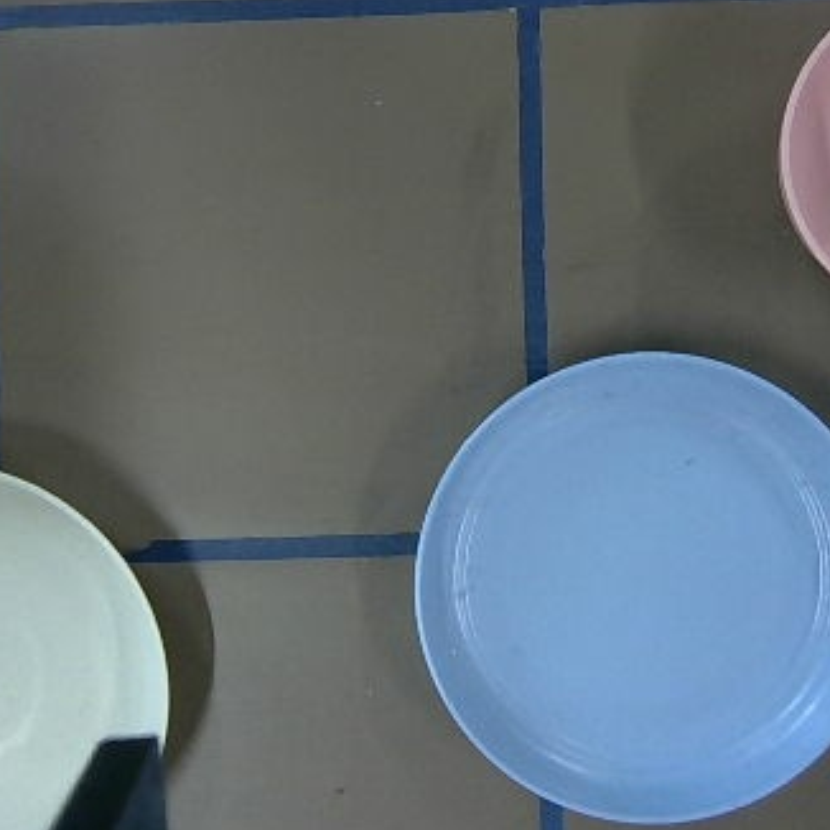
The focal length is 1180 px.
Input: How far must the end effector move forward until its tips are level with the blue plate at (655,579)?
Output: 35.4 cm
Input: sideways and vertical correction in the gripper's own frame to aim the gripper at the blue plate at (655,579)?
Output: 8.6 cm right; 8.5 cm down
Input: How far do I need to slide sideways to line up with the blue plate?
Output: 8.6 cm right
